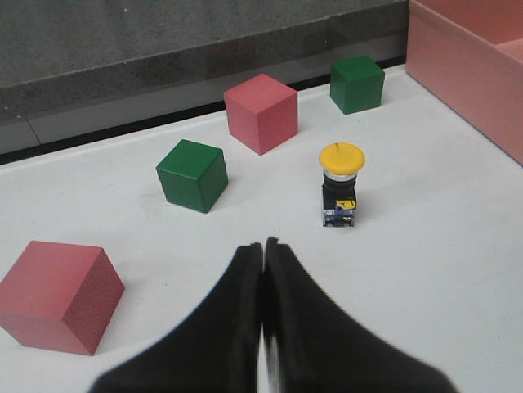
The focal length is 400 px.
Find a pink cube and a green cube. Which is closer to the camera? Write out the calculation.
Pink cube: pixel (60, 292), depth ≈ 28.0 cm
Green cube: pixel (191, 172), depth ≈ 37.8 cm
Compare the depths: 28.0 < 37.8
Closer to the camera: pink cube
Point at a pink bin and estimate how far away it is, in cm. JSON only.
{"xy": [466, 42], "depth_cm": 42.3}
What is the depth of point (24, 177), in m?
0.47
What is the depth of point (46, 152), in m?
0.50
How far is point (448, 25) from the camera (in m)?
0.44
